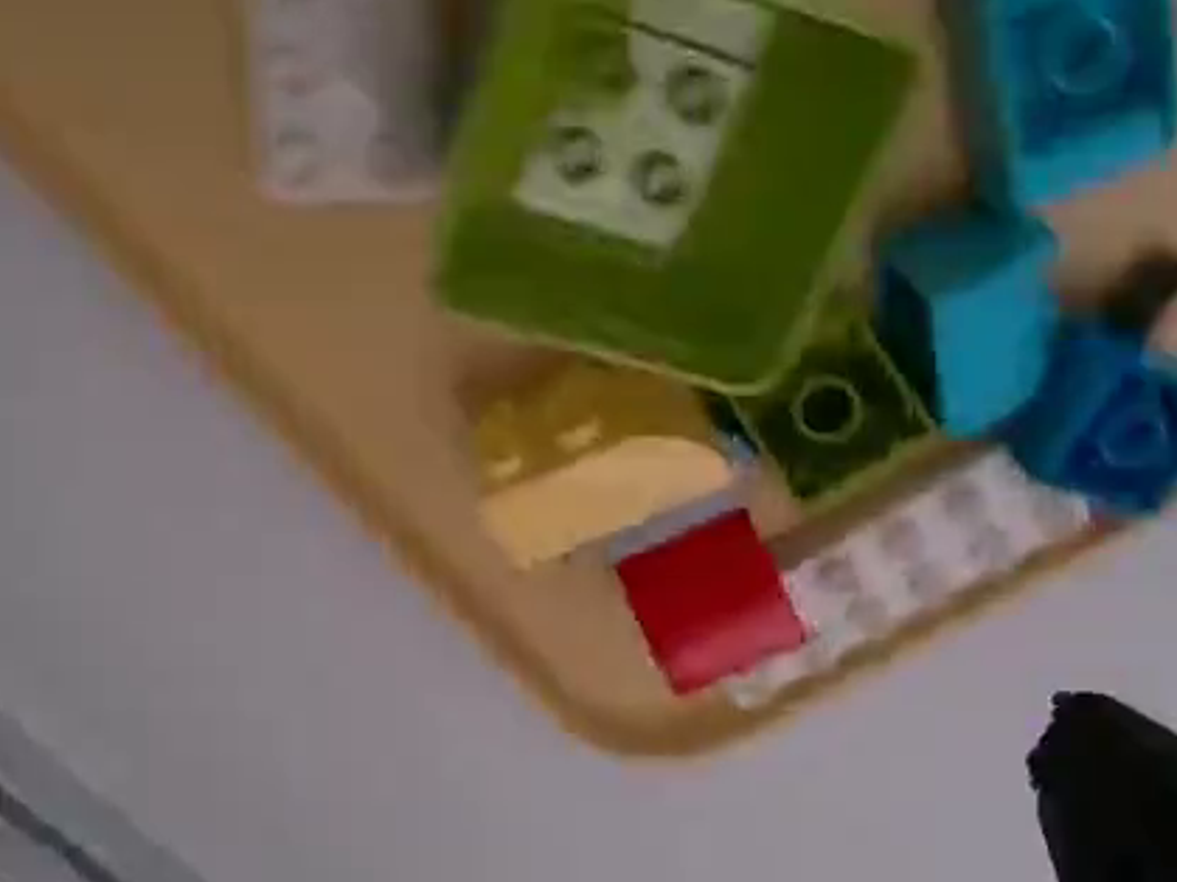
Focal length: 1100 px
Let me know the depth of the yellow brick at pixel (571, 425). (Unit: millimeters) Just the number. 215
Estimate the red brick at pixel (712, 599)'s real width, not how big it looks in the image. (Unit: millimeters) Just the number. 34
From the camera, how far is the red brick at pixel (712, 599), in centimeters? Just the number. 23.9
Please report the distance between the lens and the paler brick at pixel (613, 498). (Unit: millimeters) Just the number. 217
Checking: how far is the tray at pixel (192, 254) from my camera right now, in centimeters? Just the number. 21.6
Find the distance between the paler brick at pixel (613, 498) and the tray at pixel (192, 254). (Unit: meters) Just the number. 0.096
